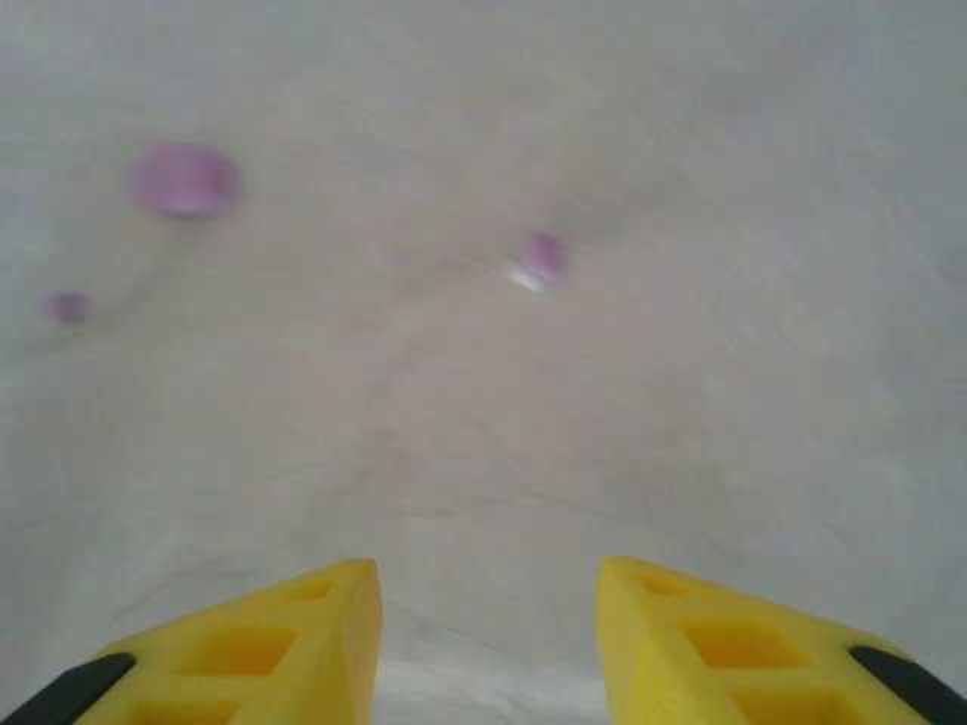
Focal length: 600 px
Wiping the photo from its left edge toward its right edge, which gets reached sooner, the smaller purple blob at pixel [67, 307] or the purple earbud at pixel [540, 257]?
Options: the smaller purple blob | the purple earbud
the smaller purple blob
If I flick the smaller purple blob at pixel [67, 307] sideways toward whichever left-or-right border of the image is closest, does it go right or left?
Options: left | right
left
